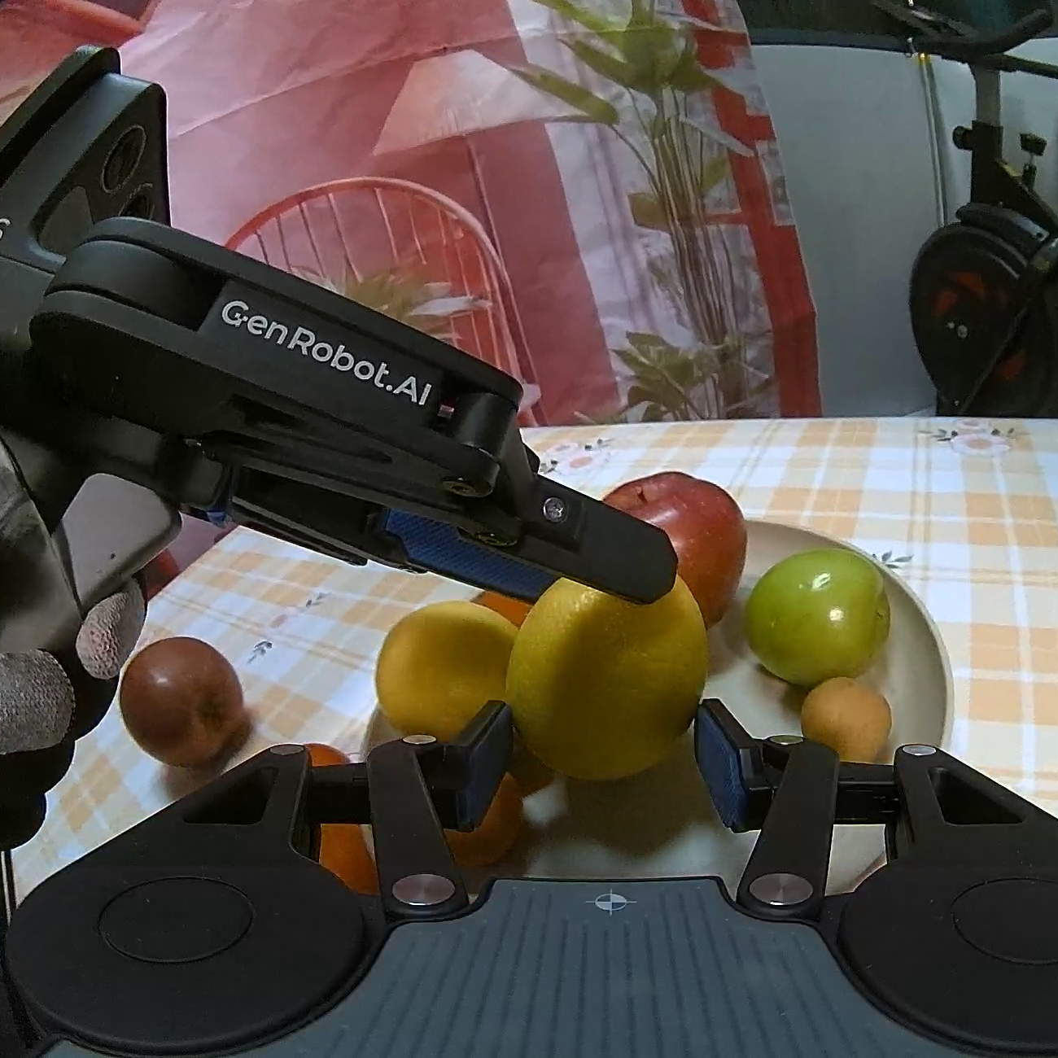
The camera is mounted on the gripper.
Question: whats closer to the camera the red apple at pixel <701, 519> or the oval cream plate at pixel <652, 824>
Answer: The oval cream plate

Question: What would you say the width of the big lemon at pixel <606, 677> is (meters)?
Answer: ~0.047 meters

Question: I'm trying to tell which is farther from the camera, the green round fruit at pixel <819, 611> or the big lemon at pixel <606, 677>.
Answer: The green round fruit

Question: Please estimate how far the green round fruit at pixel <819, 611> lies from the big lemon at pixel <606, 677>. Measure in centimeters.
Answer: ~7.8 centimeters

